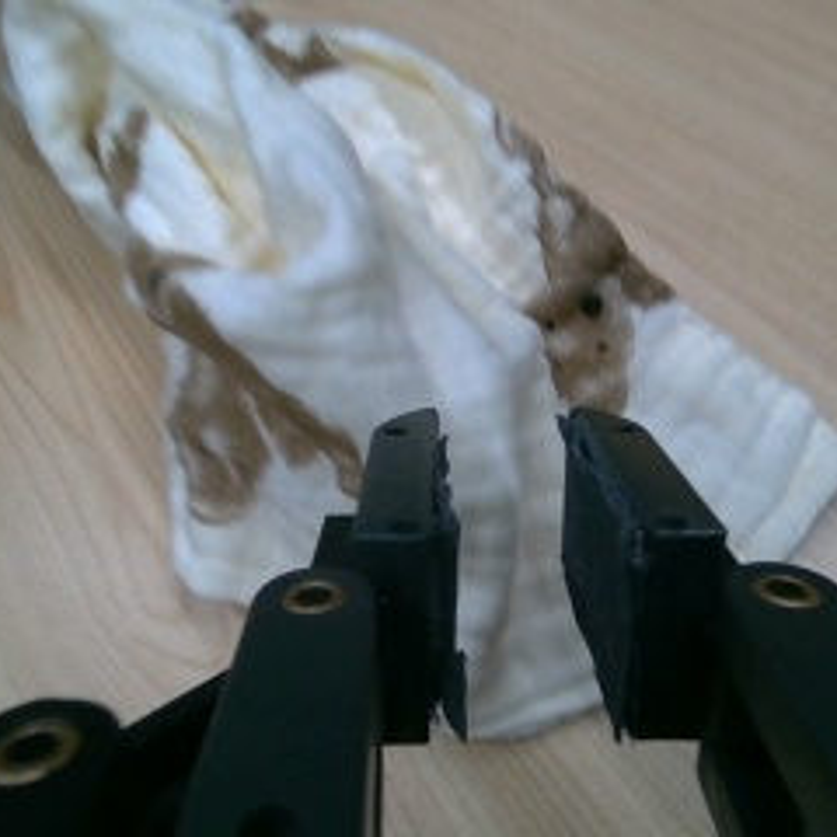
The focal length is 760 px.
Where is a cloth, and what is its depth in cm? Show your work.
Location: (235, 113)
Edges: (172, 520), (528, 141)
Size in the image = sqrt((528 - 172)**2 + (520 - 141)**2) = 520 px
Physical size ~ 11.7 cm
Depth = focal length * physical size / size in the image = 760 * 11.7 / 520 = 17.1 cm
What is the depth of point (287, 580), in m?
0.070
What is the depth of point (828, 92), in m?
0.211
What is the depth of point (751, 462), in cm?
15.1
